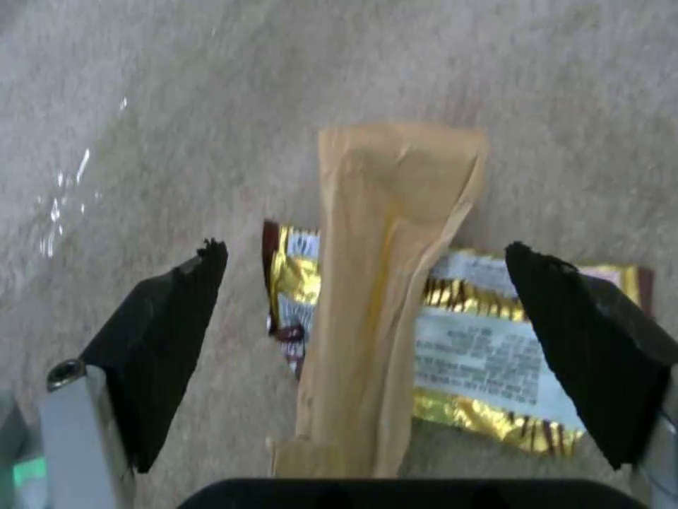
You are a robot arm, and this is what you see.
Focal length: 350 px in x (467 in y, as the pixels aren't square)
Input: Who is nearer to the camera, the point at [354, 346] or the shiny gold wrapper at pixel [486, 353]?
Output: The point at [354, 346] is nearer the lens.
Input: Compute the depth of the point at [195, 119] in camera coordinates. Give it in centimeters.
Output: Close to 24.4 centimeters.
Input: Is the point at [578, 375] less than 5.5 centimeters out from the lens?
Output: no
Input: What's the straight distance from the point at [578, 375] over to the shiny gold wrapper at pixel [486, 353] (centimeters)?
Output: They're about 7.4 centimeters apart.
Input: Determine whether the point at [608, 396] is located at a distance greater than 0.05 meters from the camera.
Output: yes
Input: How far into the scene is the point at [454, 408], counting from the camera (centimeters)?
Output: Approximately 16.9 centimeters.
